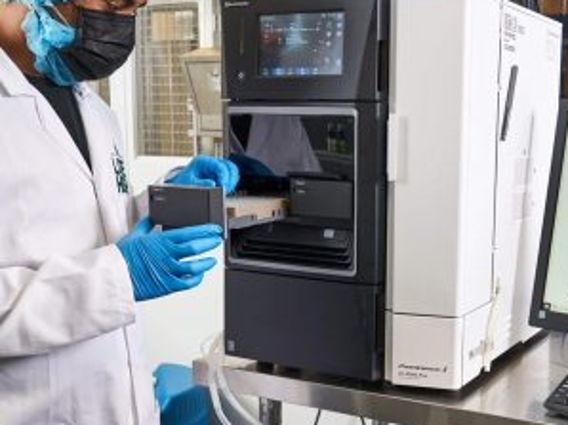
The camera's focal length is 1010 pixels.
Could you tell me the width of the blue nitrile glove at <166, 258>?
~0.12 m
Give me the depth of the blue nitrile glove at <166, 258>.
~1.53 m
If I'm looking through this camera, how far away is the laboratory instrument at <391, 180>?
~1.41 m
